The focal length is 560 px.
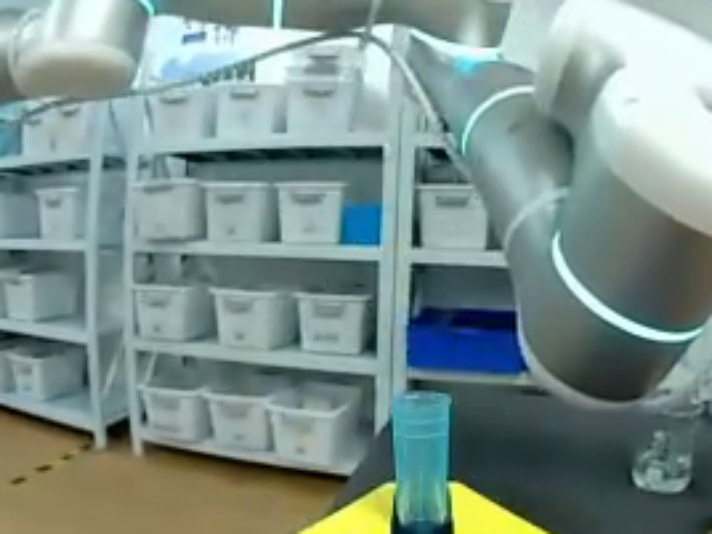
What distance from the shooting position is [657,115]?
23.0 centimetres

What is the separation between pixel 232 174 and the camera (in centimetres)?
265.1

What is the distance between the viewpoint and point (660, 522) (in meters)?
0.38

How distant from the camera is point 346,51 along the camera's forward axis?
2.12 m

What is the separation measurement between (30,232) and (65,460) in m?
1.29

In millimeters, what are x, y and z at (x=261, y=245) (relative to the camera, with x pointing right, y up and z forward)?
(-366, 83, 2155)

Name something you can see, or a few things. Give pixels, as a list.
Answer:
- bluish test tube (418, 447)

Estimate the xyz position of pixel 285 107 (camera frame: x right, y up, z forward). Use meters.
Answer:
(-0.293, 0.643, 2.201)

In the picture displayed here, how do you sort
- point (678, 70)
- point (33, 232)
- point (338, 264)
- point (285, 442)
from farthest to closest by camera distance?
1. point (33, 232)
2. point (338, 264)
3. point (285, 442)
4. point (678, 70)

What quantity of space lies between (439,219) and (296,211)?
55.2cm

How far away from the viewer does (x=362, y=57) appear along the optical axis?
2158 mm

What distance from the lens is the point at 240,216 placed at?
2.18 m

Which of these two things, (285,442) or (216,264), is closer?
(285,442)

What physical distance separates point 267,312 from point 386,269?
0.50 meters

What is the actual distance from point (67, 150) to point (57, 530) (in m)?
1.68

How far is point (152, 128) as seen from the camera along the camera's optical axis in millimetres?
2299

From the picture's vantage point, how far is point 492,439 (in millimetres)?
609

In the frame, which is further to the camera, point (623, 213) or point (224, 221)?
point (224, 221)
